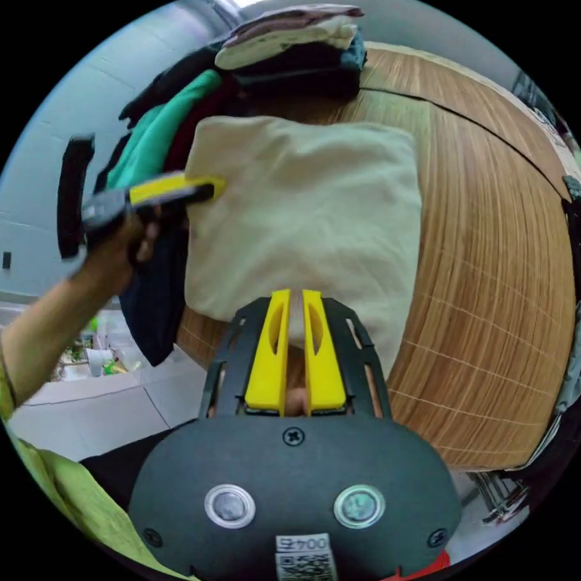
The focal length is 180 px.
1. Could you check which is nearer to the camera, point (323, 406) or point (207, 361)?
point (323, 406)
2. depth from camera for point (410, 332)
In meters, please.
0.176 meters
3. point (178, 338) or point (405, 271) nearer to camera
point (405, 271)
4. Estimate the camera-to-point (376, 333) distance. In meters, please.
0.152 meters
